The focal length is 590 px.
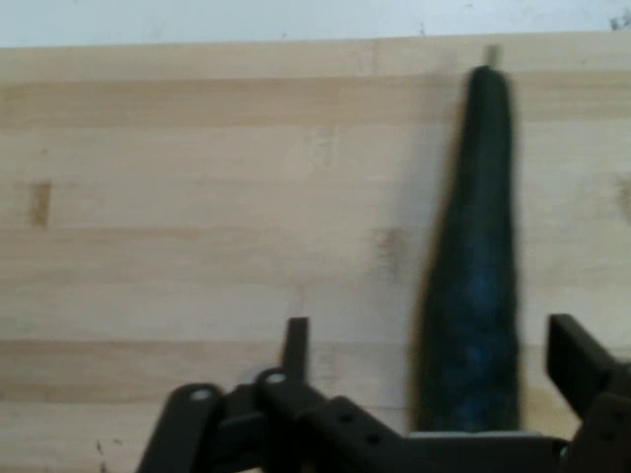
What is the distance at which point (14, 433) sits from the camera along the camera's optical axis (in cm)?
24.0

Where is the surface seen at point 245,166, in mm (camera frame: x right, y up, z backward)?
(-32, 32, -272)

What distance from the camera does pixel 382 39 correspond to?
28.7cm

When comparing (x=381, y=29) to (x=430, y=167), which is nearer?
(x=430, y=167)

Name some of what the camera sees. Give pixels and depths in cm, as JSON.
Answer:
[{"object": "matt dark green cucumber", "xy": [474, 296], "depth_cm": 22.6}]

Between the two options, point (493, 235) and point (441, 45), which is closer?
point (493, 235)

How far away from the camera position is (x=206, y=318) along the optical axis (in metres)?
0.250

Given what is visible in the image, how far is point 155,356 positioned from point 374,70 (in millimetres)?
162

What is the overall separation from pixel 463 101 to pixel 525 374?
0.398 feet

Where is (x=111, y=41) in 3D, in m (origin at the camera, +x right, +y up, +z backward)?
(-0.104, 0.100, -0.308)

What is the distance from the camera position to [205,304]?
0.252m

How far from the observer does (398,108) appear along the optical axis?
274 mm

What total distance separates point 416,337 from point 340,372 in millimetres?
34

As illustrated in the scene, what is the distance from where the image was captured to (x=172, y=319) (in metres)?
0.251

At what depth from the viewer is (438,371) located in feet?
0.726

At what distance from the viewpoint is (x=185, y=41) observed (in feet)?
1.004

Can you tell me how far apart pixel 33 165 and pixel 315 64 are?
14.0 cm

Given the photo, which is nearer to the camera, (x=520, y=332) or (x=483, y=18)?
(x=520, y=332)
